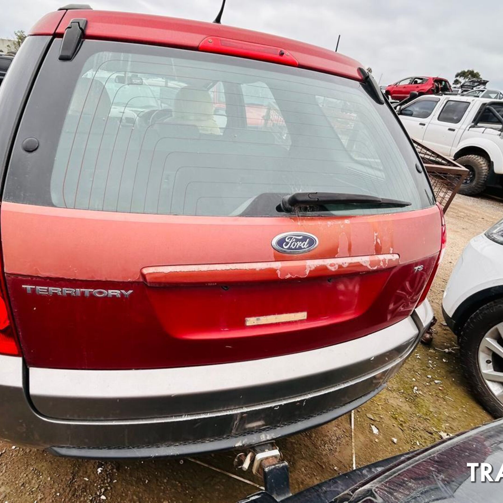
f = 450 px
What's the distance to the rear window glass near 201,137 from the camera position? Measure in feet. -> 5.3 ft
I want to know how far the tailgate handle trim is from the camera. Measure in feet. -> 4.9 ft
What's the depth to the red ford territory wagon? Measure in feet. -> 4.7 ft
